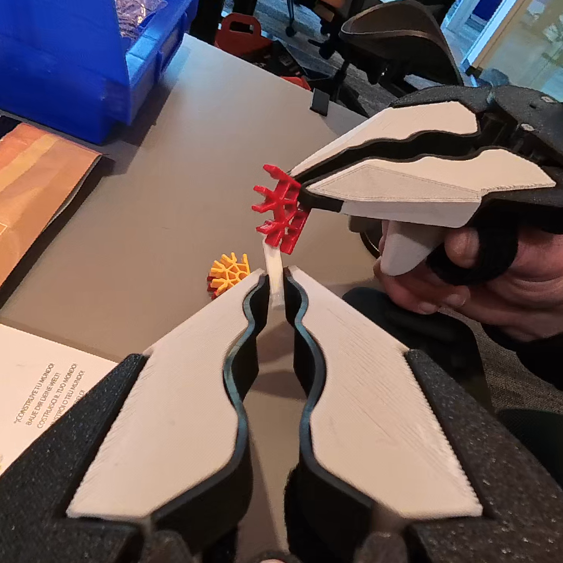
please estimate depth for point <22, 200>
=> 21.4 cm
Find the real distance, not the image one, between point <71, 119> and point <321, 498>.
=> 28.2 cm
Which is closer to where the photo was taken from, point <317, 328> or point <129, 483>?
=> Point <129, 483>
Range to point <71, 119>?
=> 27.3 cm
